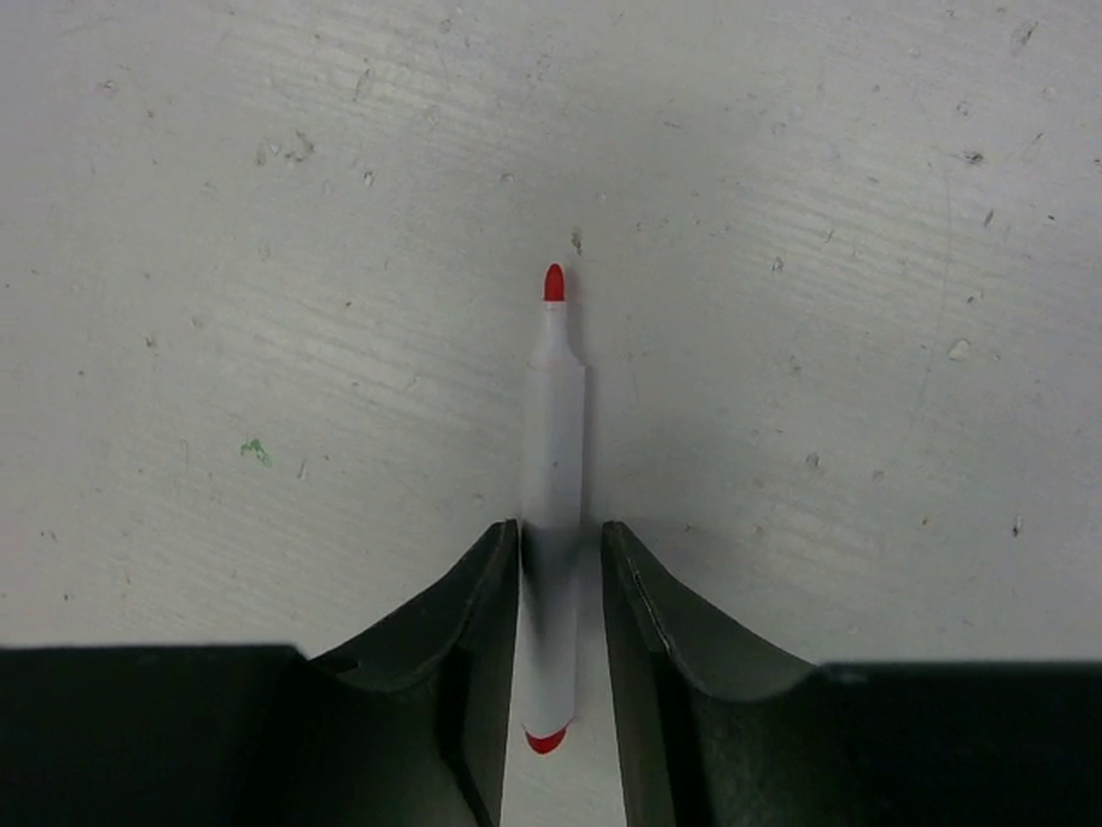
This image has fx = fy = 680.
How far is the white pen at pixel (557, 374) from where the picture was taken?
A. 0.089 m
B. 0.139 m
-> B
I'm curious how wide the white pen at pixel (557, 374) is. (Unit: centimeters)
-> 1.3 cm
